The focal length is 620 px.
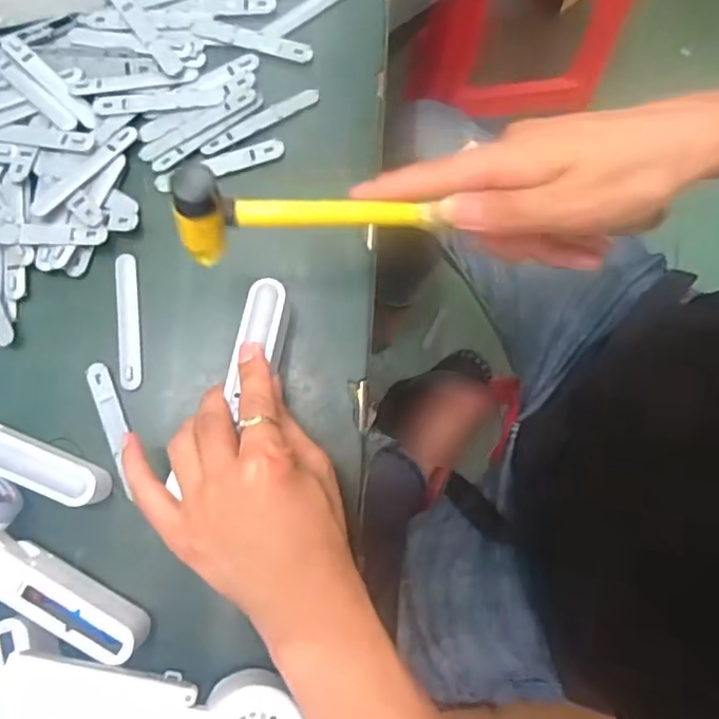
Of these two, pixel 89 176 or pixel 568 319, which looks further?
pixel 568 319

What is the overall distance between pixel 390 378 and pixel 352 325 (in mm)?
726

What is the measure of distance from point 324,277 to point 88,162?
18.6 centimetres

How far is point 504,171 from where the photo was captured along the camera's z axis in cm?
31.1

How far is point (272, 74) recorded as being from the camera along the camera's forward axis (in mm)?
449

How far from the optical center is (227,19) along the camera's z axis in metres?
0.458

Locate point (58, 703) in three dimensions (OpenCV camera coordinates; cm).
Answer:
(-15.9, 18.0, 32.0)

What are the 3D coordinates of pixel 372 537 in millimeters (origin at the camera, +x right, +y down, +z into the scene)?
(11, 185, 653)

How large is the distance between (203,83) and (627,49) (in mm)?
1109

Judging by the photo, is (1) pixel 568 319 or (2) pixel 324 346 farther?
(1) pixel 568 319

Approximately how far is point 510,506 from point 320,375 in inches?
8.70

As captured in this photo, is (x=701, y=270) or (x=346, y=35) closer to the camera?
(x=346, y=35)

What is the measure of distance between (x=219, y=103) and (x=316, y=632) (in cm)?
35.9

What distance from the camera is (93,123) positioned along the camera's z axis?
17.09 inches

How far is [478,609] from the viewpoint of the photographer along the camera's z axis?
0.529 meters

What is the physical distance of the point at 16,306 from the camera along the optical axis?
41.1cm

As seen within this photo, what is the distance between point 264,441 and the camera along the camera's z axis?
315 mm

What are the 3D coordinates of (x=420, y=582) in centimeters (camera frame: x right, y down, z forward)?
(5.5, 20.9, 59.5)

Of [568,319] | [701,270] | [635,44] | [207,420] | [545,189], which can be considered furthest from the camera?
[635,44]

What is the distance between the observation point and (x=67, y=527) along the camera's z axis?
39.8 cm

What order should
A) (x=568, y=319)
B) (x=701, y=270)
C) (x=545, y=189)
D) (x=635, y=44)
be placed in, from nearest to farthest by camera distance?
(x=545, y=189) → (x=568, y=319) → (x=701, y=270) → (x=635, y=44)

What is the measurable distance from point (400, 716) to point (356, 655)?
0.107 feet

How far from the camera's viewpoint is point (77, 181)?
417mm
